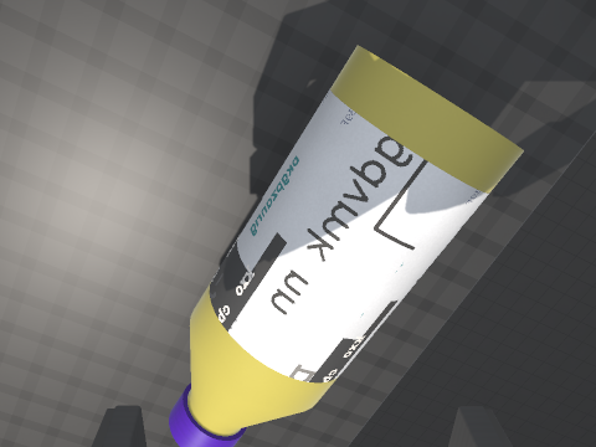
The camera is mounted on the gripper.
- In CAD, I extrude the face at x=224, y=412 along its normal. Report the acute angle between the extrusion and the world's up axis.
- 30°
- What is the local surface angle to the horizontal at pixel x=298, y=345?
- 4°
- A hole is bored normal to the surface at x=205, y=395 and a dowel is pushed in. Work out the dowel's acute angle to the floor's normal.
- 47°
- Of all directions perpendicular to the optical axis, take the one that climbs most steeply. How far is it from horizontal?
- 26°
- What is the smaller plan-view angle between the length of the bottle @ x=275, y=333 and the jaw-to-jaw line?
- 60°
